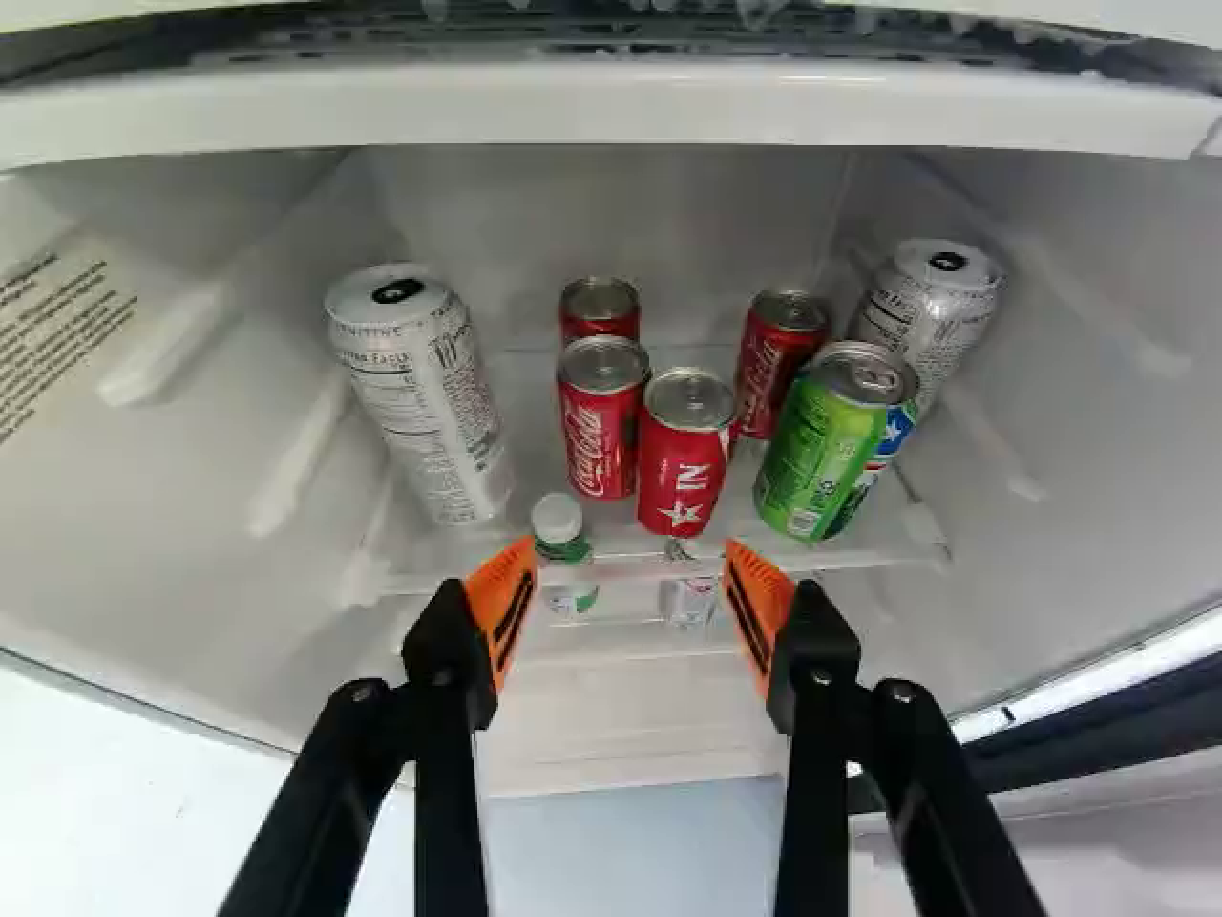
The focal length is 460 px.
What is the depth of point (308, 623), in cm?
25.1
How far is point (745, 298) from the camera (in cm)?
44.9
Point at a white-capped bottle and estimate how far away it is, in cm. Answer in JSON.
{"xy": [556, 520], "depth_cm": 36.1}
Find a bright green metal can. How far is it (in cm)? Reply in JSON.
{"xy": [821, 449], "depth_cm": 24.5}
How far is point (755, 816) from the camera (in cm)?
53.2
